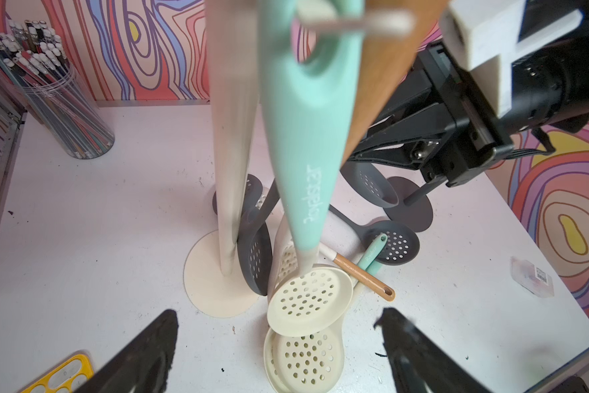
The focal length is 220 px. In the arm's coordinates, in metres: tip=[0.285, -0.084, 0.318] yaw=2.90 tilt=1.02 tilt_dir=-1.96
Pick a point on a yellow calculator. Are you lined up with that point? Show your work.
Yellow calculator: at (68, 376)
Where the gripper would land if it went straight down: (234, 334)
Offset right in the picture ~ -0.207 m
Offset up in the picture ~ -0.044 m
Picture right, in the arm's axes = (cos(yaw), sin(yaw)) = (cos(2.90), sin(2.90)) = (-0.971, 0.239)
Picture up, in the arm's axes = (-sin(yaw), cos(yaw)) = (-0.239, -0.971)
Move = offset right * picture right + offset up * picture up = -0.207 * (-0.971, 0.239) + (-0.044) * (-0.239, -0.971) = (0.212, -0.007) m
Target = tip + move = (0.285, -0.084) + (0.212, -0.007) = (0.497, -0.091) m
Distance to move = sqrt(0.212**2 + (-0.007)**2) = 0.212 m
Lined up (within 0.02 m)? 0.212 >= 0.02, so no
